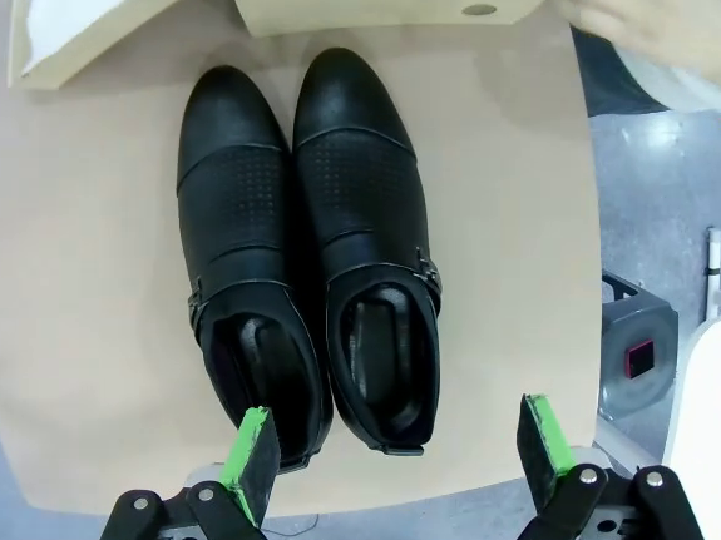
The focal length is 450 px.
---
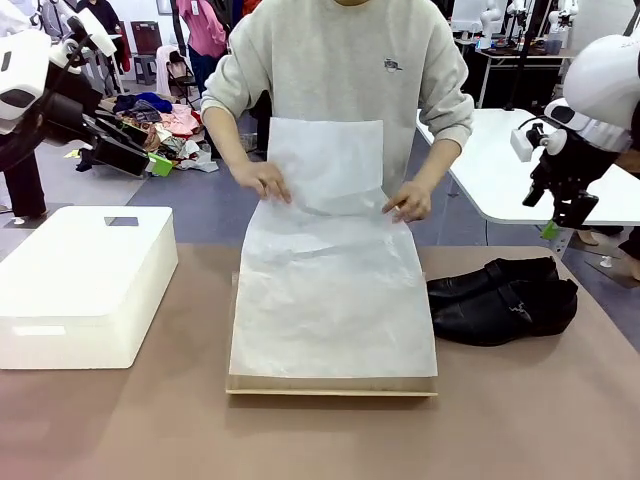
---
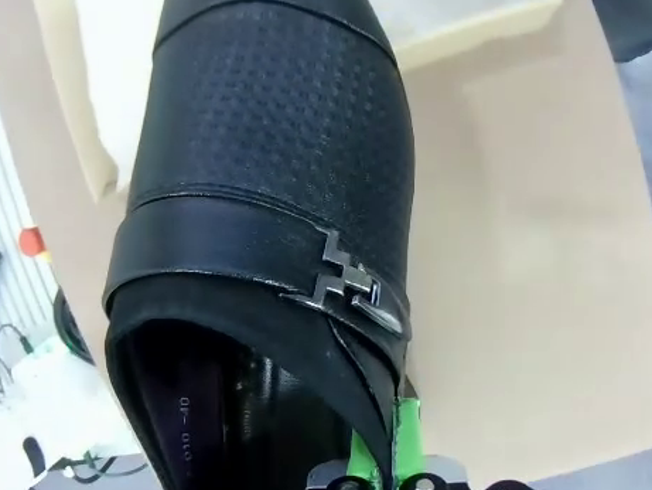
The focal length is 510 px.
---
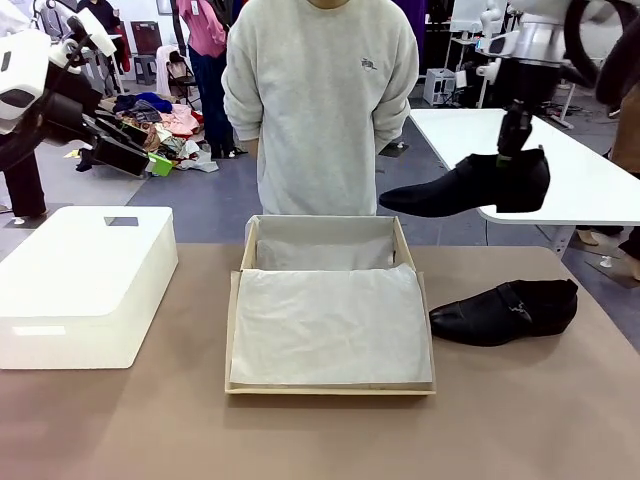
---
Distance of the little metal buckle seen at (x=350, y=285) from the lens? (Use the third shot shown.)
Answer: 12.0 cm
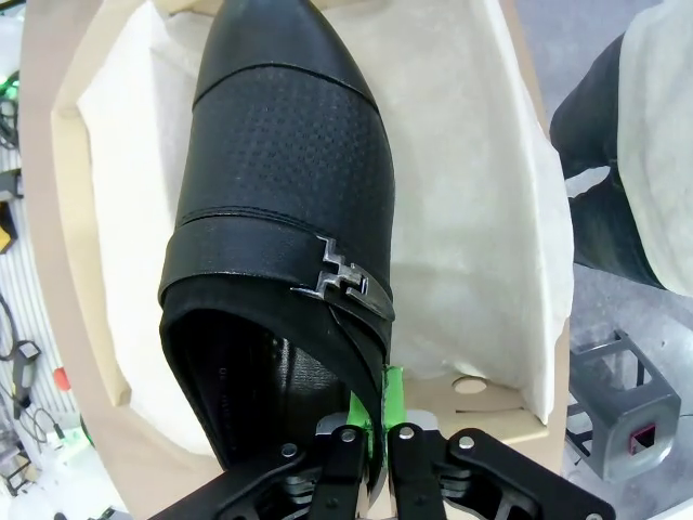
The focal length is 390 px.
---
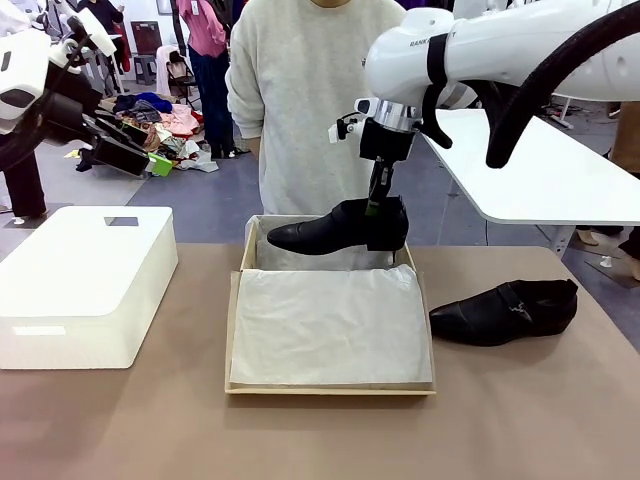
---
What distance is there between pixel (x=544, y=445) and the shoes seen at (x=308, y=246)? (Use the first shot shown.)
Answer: 19.3 cm
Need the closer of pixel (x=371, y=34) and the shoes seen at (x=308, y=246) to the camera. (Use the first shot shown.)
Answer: the shoes seen at (x=308, y=246)
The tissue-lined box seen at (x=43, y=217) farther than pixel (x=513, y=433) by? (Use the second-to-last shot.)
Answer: 17.4 cm
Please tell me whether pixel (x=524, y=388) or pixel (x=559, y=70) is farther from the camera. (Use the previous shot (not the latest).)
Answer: pixel (x=559, y=70)
